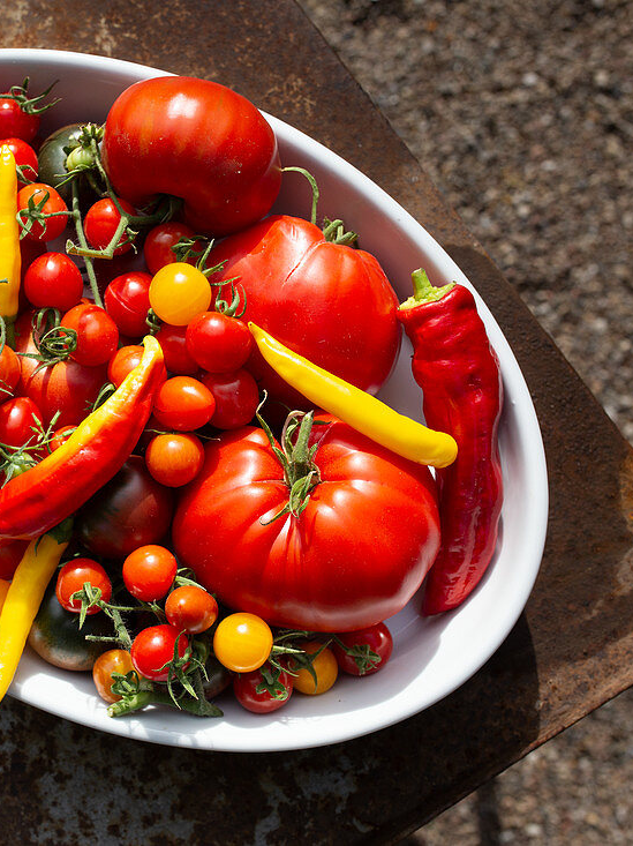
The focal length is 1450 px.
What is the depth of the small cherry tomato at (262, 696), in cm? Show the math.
Edge pixels: (233, 689), (293, 689)
True span ~ 2.5 cm
Apparent span = 293 - 233 = 60 px
Distance = focal length * true span / apparent span = 1450 * 2.5 / 60 = 60.4 cm
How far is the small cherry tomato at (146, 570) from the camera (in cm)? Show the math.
Edge pixels: (149, 544), (149, 602)
True span ~ 2.4 cm
Apparent span = 602 - 544 = 58 px
Distance = focal length * true span / apparent span = 1450 * 2.4 / 58 = 60.0 cm
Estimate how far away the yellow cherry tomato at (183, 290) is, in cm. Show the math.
Edge pixels: (179, 261), (179, 326)
True span ~ 2.7 cm
Apparent span = 326 - 261 = 65 px
Distance = focal length * true span / apparent span = 1450 * 2.7 / 65 = 60.2 cm
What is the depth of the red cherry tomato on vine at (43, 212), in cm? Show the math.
Edge pixels: (41, 183), (41, 241)
True span ~ 2.5 cm
Apparent span = 241 - 183 = 58 px
Distance = focal length * true span / apparent span = 1450 * 2.5 / 58 = 62.5 cm
